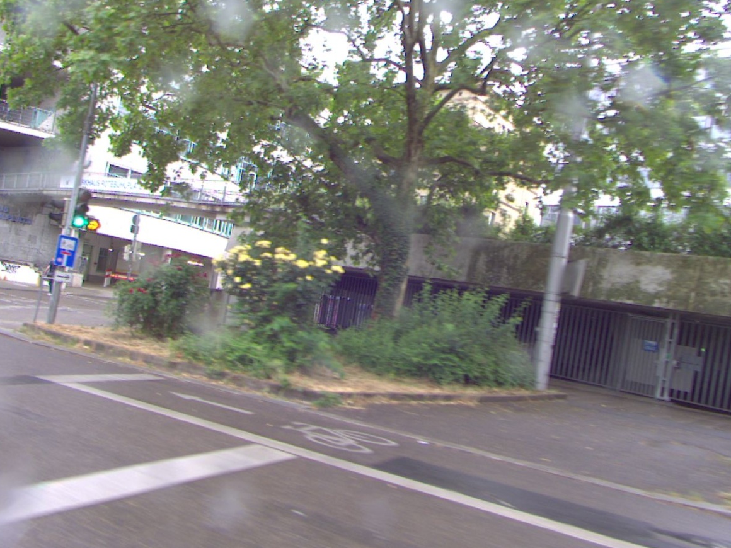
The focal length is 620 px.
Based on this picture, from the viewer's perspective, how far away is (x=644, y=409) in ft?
49.0

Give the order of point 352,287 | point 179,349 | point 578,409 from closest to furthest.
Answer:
point 179,349, point 578,409, point 352,287

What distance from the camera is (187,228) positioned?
44.1 metres

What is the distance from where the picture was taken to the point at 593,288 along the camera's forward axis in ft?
61.6

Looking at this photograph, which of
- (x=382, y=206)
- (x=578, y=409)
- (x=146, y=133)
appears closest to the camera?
(x=578, y=409)

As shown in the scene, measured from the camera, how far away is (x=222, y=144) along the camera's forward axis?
72.1 ft

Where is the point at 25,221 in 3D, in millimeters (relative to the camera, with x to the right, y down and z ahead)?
(-20803, -3091, 38013)

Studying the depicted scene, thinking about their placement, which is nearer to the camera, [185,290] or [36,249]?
[185,290]

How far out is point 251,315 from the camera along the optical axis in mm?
10718

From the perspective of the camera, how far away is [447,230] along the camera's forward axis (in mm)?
19934

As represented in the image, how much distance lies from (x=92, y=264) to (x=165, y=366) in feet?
142

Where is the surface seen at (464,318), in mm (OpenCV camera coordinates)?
(2264, 978, 14130)

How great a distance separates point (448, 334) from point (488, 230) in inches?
424

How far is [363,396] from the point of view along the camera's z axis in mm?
9654

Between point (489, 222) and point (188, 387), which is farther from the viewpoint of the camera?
point (489, 222)

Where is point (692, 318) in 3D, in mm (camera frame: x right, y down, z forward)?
(9936, 1303, 18927)

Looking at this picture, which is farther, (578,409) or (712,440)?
(578,409)

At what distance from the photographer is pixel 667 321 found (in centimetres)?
1836

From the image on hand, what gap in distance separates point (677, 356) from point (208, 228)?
35.2 meters

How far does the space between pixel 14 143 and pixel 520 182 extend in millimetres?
36324

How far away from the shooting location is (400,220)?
15.8 metres

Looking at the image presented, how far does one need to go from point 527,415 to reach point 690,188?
457 centimetres

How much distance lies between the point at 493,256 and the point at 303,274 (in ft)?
38.3
